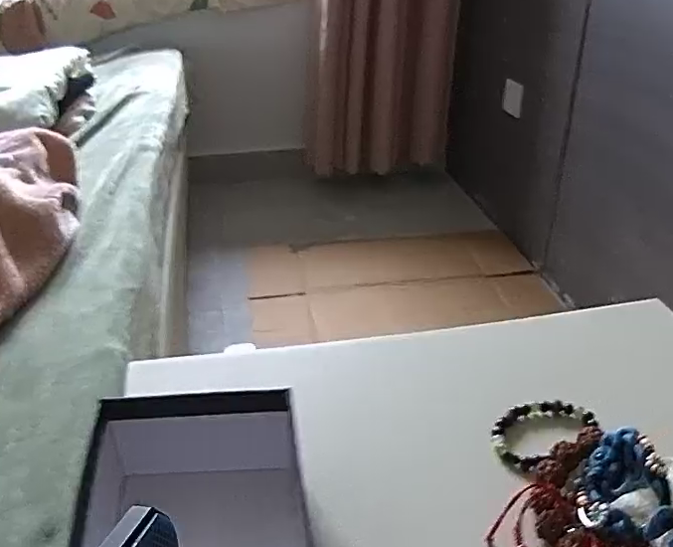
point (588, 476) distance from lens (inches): 11.8
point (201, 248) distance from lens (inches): 60.5
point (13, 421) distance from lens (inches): 14.4
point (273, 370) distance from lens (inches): 16.4
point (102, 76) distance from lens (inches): 52.0
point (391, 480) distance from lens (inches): 13.0
